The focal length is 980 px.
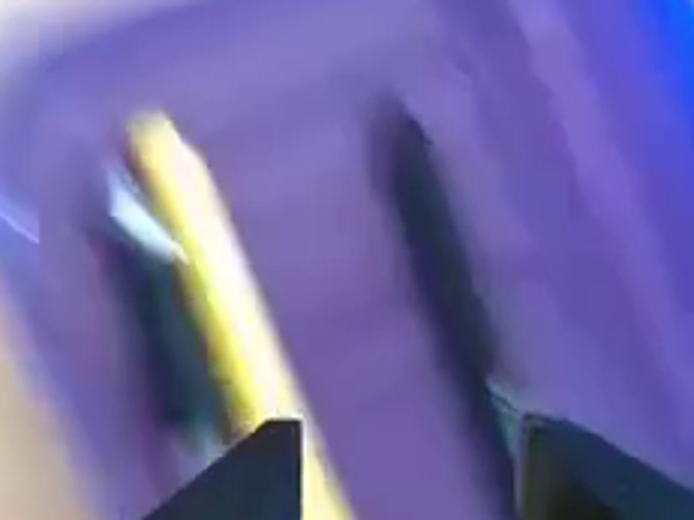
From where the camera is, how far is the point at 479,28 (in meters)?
0.226

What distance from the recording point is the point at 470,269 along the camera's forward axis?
0.723 ft

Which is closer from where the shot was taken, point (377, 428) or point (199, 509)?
point (199, 509)

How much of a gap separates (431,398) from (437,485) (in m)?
0.019

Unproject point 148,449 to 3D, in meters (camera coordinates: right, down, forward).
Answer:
(-0.040, 0.038, 0.194)

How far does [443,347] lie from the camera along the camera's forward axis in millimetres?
218

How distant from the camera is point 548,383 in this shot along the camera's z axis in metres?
0.227

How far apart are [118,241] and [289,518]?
0.116 meters

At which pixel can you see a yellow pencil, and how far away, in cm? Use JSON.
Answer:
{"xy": [238, 314], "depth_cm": 19.5}

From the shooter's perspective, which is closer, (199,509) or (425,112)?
(199,509)

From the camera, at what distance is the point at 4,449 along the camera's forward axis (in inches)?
7.46

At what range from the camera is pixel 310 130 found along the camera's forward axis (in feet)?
0.689

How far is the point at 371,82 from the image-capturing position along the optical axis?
21.6 centimetres

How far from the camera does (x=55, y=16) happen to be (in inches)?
7.77

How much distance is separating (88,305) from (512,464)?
0.101 meters

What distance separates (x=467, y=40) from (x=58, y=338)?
0.112m

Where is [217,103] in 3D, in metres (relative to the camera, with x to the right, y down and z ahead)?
(-0.027, -0.032, 0.203)

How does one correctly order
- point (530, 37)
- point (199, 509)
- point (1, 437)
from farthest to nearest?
point (530, 37) > point (1, 437) > point (199, 509)
